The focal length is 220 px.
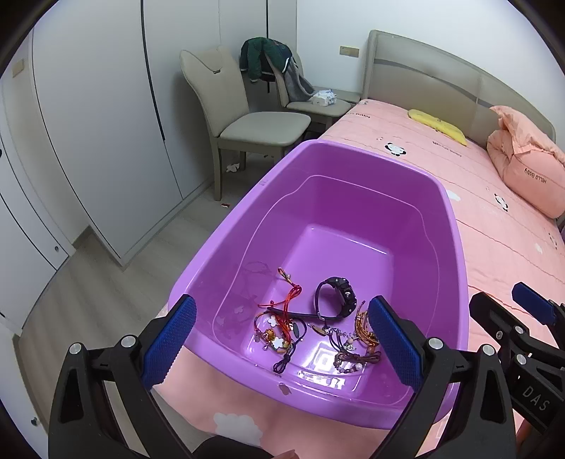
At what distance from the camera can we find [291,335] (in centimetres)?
30.4

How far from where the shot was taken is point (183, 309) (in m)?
0.09

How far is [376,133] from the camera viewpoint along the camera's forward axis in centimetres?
86.1

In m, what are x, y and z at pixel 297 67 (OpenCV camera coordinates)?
(0.086, -1.059, 1.061)

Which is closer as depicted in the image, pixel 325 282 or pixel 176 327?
pixel 176 327

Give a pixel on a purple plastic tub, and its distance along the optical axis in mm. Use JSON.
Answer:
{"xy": [455, 254], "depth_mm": 182}

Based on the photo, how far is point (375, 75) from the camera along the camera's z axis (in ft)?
4.00

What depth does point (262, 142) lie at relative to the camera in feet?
2.79

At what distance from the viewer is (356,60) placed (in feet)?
4.38

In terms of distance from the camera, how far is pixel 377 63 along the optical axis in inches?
44.79

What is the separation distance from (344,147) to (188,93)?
0.97 meters

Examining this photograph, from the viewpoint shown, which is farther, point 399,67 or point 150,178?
point 399,67

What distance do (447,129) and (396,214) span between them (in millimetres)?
1357

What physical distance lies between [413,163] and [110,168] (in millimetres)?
1256

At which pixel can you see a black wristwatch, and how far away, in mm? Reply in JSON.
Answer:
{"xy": [335, 294], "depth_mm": 351}

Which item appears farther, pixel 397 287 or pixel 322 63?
pixel 322 63

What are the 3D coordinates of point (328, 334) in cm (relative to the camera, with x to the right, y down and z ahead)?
(7.0, 15.1, 30.4)

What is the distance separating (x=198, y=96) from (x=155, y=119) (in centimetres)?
23.7

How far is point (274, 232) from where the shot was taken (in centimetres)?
30.8
